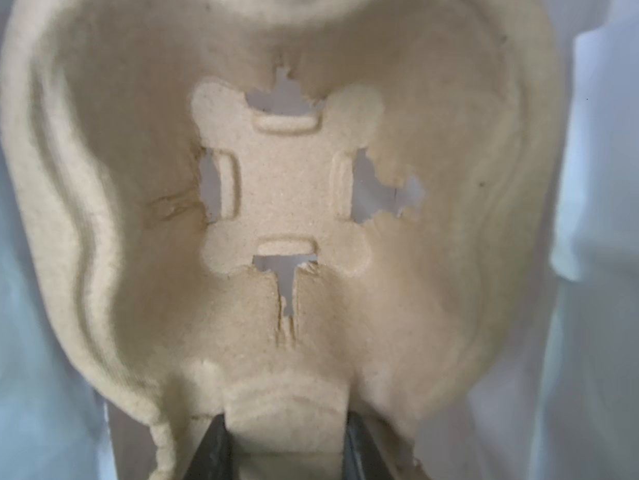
[request] I want to know how far the spot at <185, 434> is from the camera.
1: 0.167 m
2: 0.088 m
[reply] 2
[request] Pick the nearer of the spot at <273, 333> and the spot at <522, 129>.
1: the spot at <273, 333>
2: the spot at <522, 129>
[reply] 2
[request] As seen in the photo, which lies farther from the camera: the spot at <38, 231> or the pulp carrier at pixel <287, 189>?
1: the spot at <38, 231>
2: the pulp carrier at pixel <287, 189>
[reply] 2
[request] Which lies at the greater depth: the spot at <5, 146> or the spot at <246, 169>?
1: the spot at <246, 169>
2: the spot at <5, 146>
[reply] 1
